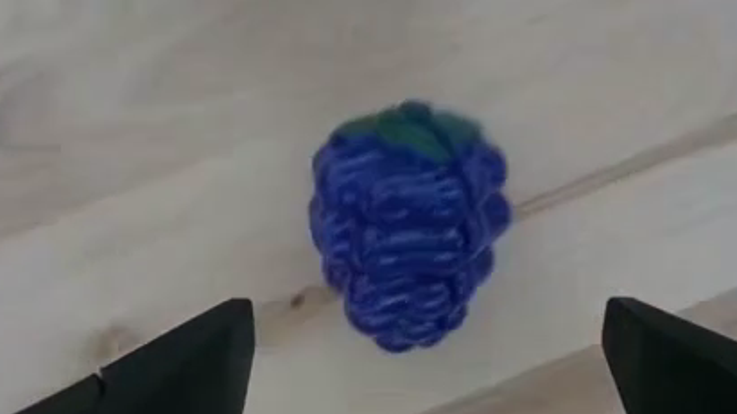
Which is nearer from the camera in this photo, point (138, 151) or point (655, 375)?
point (655, 375)

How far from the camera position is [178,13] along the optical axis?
0.556 ft

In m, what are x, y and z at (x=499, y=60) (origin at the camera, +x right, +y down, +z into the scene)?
(0.038, -0.042, 0.167)

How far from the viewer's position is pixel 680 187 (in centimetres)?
16.6

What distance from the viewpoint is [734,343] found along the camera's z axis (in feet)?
0.269

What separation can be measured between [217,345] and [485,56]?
4.61 inches

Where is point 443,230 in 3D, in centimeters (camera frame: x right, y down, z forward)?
(1.6, 0.5, 12.6)

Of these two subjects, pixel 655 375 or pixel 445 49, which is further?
pixel 445 49

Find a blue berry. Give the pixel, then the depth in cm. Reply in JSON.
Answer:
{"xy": [411, 223], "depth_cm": 12.4}

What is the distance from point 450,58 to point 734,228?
97mm

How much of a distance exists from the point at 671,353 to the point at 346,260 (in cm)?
7.0

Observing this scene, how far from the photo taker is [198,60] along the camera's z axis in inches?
6.68

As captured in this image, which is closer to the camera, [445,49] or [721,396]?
[721,396]

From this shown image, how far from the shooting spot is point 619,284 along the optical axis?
0.549ft

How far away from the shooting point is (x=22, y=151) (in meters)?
0.171

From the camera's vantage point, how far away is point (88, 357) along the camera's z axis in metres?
0.172

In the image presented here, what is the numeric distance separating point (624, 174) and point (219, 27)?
0.124 metres

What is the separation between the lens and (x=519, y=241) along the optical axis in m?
0.168
